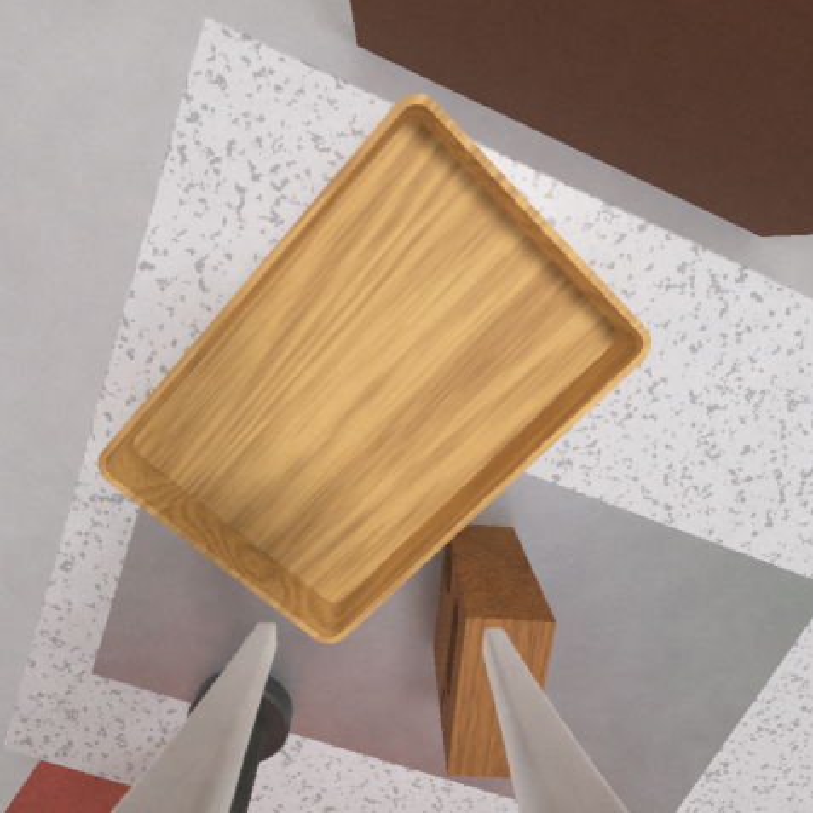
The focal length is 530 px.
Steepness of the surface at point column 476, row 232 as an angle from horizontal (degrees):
0°
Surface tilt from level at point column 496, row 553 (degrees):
90°
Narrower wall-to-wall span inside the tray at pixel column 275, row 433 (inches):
8 inches
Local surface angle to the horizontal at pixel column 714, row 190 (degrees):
90°
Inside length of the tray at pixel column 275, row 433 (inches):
12 inches
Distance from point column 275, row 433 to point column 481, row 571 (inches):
7 inches
